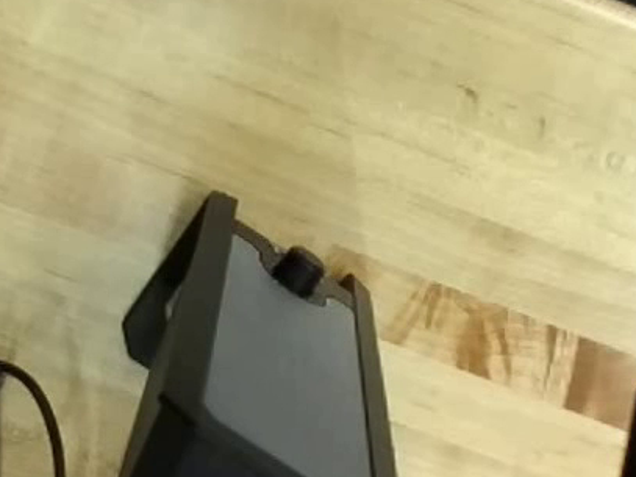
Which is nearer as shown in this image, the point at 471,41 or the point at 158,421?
the point at 158,421

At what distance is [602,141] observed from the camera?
407 millimetres

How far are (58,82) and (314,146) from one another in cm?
9.1

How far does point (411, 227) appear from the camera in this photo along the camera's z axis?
40.9 centimetres

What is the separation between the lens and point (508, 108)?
0.402m

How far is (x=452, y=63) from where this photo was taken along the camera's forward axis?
398 millimetres

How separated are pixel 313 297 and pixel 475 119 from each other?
8.9cm

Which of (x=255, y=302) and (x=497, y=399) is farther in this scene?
(x=497, y=399)

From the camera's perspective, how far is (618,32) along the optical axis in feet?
1.314

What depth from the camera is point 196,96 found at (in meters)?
0.393

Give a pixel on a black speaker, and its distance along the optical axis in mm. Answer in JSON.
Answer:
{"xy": [286, 402], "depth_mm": 276}

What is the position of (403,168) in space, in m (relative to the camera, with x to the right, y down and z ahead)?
(0.028, -0.024, 0.404)

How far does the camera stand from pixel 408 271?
41.2 cm

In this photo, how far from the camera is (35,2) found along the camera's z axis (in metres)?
0.382

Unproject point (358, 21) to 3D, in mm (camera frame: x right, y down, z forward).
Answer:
(12, -72, 392)

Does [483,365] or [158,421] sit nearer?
[158,421]

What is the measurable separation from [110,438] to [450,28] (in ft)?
0.614
